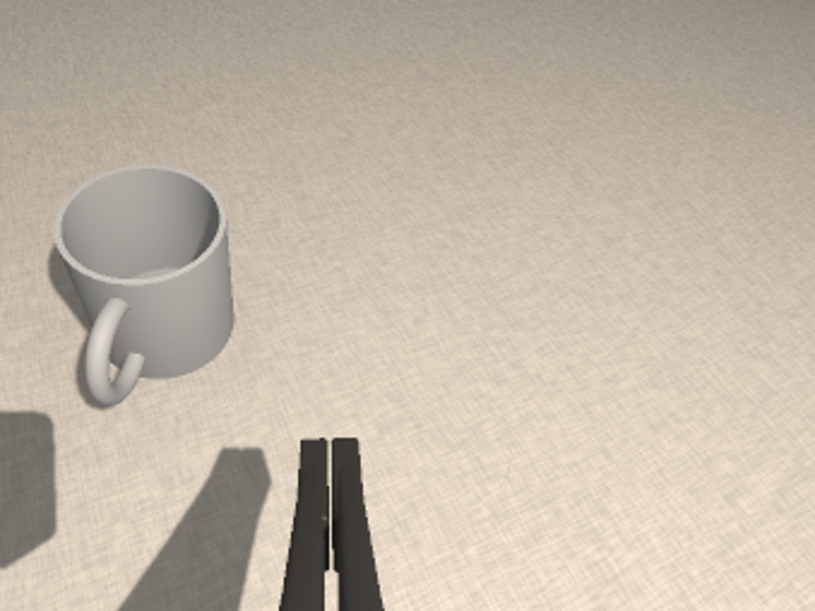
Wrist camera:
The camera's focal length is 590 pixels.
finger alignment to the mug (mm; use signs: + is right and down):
[-106, -22]
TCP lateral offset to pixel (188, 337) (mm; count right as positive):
-71
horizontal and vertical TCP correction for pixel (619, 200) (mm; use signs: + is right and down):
[218, -25]
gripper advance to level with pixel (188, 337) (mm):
120
